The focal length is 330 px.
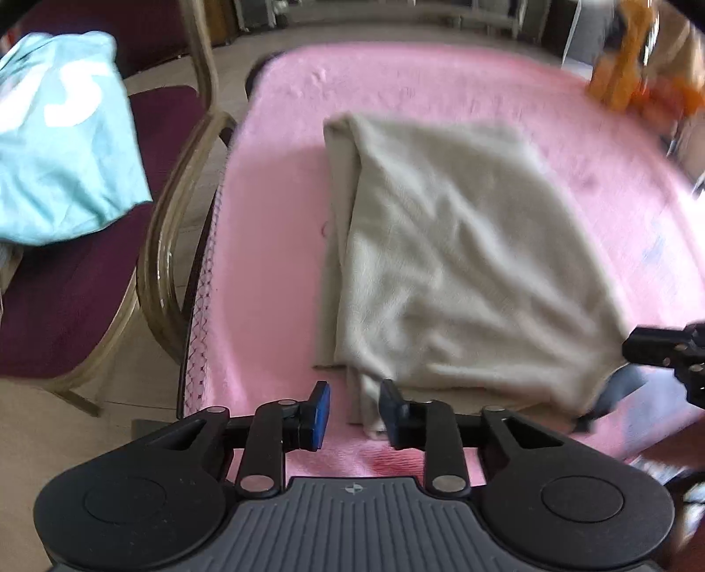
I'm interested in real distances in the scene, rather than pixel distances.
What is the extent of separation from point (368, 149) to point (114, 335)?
224 millimetres

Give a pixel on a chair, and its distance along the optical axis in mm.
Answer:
(176, 185), 236 mm

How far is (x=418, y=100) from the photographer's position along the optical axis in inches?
12.73

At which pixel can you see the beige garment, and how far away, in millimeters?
(458, 247), 193 millimeters

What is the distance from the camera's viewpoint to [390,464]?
161mm

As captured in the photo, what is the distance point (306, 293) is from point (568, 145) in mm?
358

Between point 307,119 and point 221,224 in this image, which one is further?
point 307,119

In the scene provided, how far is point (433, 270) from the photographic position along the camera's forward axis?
18.9cm

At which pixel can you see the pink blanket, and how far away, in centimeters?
(273, 211), 24.2 centimeters

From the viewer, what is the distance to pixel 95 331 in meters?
0.170

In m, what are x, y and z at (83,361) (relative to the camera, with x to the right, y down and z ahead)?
(-0.186, 0.034, 0.166)

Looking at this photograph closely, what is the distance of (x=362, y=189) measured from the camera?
0.677 ft

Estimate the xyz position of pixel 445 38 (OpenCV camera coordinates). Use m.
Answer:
(0.529, -1.608, 1.378)

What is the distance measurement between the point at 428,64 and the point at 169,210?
1.361 ft

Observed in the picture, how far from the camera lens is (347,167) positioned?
0.224 m

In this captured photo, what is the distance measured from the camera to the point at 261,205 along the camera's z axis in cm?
24.6

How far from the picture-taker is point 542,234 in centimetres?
19.3

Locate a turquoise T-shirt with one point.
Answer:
(57,145)

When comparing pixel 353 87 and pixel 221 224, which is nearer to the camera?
pixel 221 224

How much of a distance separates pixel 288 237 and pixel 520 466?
209mm
